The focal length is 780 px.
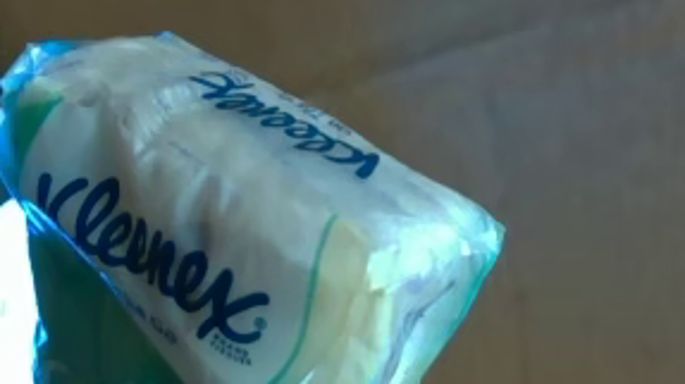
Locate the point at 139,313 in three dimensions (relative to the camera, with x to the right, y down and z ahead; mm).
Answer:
(-21, 13, 78)

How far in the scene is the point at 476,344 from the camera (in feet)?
0.762

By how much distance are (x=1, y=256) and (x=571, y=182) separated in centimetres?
14.4

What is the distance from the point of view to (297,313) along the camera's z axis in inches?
2.84

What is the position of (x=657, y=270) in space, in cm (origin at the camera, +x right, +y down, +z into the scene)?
(8.4, 2.1, 21.0)

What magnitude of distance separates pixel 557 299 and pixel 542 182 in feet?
0.114

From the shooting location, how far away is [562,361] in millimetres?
226

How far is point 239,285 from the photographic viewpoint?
7.3cm

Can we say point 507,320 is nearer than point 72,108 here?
No

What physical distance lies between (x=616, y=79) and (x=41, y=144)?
155mm

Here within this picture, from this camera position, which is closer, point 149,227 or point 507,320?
point 149,227

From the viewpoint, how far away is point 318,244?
2.89 inches

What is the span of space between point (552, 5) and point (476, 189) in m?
0.052

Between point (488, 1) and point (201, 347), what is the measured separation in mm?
151

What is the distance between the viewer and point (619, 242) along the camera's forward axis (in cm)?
21.1

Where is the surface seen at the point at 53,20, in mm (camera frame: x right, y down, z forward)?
(-89, -53, 237)

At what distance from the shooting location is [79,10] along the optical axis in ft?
0.766

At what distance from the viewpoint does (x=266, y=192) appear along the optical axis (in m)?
0.077

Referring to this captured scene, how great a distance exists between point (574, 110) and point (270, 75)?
8.3cm

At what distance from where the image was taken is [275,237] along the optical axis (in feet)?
0.242

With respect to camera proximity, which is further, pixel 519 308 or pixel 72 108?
pixel 519 308
